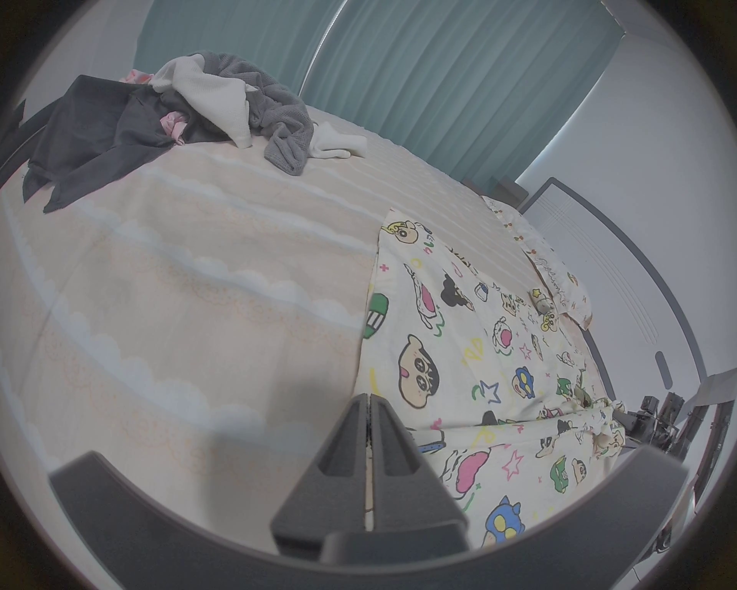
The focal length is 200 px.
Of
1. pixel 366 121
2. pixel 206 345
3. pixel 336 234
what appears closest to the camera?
pixel 206 345

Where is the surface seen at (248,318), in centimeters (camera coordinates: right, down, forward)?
(-6.5, 1.2, 10.0)

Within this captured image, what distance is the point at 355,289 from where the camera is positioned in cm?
14.6

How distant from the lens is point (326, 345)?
11.3 centimetres

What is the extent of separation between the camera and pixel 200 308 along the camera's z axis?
90mm

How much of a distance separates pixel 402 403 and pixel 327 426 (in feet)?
0.139

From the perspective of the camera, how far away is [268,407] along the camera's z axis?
3.16 inches

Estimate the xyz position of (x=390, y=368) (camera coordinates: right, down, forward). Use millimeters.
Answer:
(15, 43, 114)

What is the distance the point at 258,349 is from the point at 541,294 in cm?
50.2

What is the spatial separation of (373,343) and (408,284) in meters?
0.068

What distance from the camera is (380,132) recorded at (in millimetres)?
1056

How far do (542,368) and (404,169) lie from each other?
0.575m

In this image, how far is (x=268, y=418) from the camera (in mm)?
77

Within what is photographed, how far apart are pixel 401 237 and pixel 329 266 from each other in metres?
0.099

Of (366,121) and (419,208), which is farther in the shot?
(366,121)

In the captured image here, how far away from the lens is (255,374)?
86mm

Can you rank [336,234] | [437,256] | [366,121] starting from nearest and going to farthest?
[336,234] → [437,256] → [366,121]

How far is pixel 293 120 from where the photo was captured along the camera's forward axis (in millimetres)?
225

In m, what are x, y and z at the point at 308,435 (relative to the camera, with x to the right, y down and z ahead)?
(-0.028, 0.067, 0.081)

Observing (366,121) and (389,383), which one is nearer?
(389,383)

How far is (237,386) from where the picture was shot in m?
0.078

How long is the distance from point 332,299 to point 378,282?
0.040m

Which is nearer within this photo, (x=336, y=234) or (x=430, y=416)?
(x=430, y=416)
